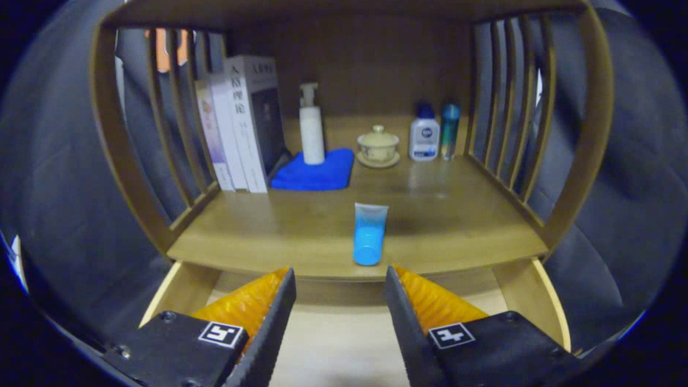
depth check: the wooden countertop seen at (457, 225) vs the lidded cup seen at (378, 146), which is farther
lidded cup
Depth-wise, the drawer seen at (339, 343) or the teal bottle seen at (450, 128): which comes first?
drawer
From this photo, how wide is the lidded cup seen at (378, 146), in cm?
7.9
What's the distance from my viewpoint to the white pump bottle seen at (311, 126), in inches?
18.3
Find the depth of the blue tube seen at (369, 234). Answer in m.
0.255
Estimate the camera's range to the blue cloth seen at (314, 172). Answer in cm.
43.4
